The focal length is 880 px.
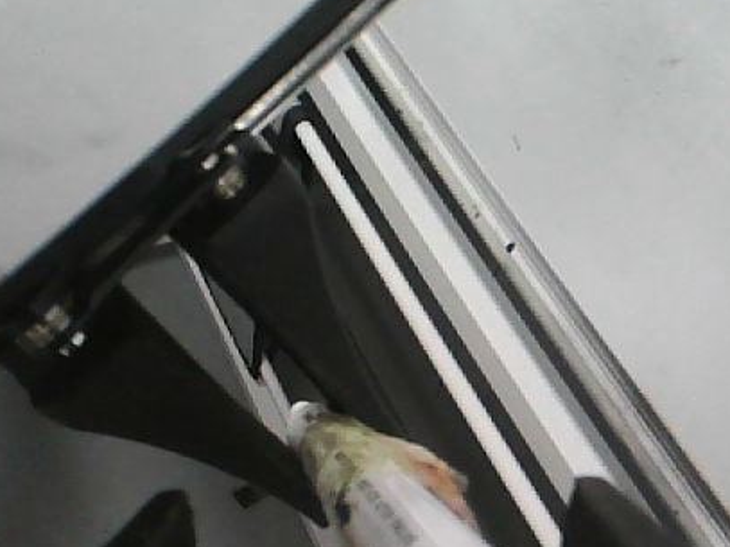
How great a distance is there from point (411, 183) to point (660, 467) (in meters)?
0.18

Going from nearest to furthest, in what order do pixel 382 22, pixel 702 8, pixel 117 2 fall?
pixel 117 2 < pixel 702 8 < pixel 382 22

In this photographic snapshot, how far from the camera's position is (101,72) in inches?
3.06

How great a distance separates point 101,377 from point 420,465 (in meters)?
0.06

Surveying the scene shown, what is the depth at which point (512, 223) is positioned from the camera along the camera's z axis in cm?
32.8

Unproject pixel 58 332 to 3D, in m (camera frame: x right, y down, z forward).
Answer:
(-0.052, 0.010, 0.150)

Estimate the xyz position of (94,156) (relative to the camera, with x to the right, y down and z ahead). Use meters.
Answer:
(-0.025, -0.011, 0.081)

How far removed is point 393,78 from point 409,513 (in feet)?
0.91

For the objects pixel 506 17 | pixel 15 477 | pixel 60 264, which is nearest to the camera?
pixel 60 264

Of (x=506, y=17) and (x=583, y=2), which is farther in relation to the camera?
(x=506, y=17)

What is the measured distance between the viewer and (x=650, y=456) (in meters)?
0.28

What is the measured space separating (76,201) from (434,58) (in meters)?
0.28

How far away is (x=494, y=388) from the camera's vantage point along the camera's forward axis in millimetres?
365

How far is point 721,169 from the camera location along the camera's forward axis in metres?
0.23

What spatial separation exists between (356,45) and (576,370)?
0.589ft

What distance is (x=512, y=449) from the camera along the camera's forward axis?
38.7 cm

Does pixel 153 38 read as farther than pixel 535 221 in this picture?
No

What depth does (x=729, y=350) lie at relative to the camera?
0.806ft

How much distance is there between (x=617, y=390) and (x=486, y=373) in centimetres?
8.0

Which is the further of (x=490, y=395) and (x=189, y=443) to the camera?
(x=490, y=395)

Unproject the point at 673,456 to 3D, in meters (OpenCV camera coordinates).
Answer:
(0.099, 0.059, 0.278)

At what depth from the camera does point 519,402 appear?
1.143 feet

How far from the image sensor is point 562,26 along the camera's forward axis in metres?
0.28
